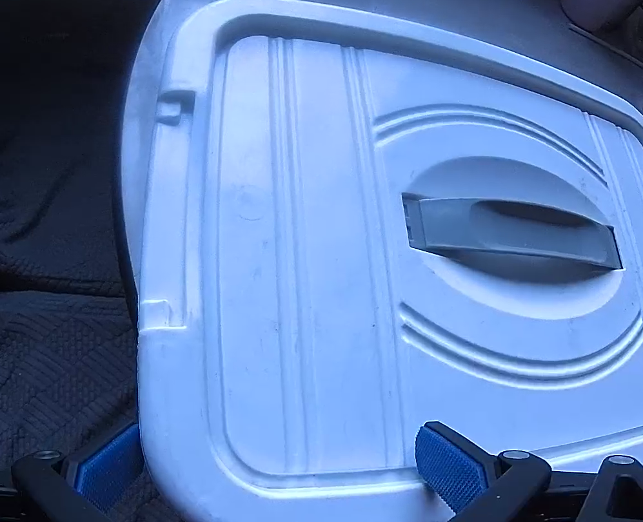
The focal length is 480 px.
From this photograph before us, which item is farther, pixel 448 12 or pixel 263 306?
pixel 448 12

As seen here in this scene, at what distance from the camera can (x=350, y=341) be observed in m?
0.164

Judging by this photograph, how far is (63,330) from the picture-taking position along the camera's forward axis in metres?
0.574

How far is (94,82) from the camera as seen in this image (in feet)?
2.400

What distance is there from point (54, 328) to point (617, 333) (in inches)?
24.56

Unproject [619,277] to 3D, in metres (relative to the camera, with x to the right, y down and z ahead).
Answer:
(0.156, 0.004, 0.218)

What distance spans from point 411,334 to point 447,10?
0.552 meters

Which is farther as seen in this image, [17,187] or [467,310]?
[17,187]

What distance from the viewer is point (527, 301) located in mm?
195

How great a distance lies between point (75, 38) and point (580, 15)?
0.902m

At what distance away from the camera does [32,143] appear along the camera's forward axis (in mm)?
662

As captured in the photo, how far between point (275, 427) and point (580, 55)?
758mm

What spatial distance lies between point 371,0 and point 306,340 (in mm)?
511

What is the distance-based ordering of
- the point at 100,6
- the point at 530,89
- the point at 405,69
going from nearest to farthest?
1. the point at 405,69
2. the point at 530,89
3. the point at 100,6

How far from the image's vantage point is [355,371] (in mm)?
161

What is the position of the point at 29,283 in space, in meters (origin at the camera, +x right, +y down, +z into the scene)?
(-0.403, 0.022, 0.584)

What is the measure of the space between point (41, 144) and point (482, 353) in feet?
2.420

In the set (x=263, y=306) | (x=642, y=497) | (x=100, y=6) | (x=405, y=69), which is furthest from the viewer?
(x=100, y=6)

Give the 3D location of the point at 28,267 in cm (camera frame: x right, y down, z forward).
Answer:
(-40.5, 0.1, 58.4)

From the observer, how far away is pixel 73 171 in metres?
0.663

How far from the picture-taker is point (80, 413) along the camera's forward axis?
0.540 metres

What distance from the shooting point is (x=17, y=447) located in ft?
1.646

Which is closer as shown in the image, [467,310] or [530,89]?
[467,310]
